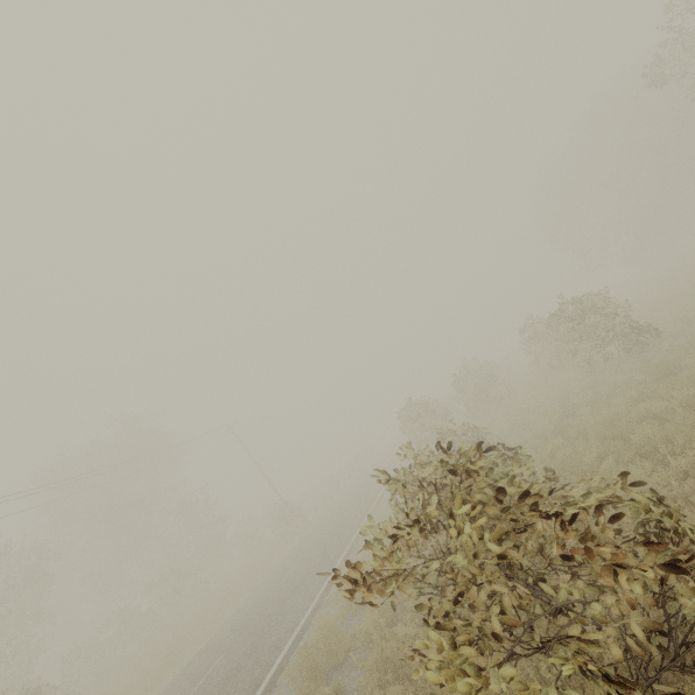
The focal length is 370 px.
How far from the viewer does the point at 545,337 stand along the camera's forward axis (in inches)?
867

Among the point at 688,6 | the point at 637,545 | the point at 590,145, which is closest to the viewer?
the point at 637,545

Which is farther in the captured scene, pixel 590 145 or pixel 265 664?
pixel 590 145

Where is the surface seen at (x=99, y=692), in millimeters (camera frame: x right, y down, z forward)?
(-12823, 17893, 19422)

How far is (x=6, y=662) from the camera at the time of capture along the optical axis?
18.9m

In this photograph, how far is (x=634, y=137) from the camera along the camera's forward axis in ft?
101

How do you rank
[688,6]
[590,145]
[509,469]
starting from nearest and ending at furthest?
[509,469]
[688,6]
[590,145]

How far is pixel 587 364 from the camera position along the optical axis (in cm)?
1626

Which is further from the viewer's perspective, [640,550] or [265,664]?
[265,664]

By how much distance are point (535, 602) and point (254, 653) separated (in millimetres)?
10197

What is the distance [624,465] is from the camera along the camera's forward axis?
7559 mm

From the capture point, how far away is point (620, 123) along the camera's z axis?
3137cm

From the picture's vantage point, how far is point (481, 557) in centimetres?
277

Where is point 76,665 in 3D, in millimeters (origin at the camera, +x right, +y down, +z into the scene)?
(-16106, 18942, 22329)

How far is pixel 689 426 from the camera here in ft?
21.7

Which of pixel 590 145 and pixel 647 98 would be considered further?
pixel 590 145

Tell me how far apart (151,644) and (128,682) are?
24.3 ft

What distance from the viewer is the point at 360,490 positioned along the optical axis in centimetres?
2684
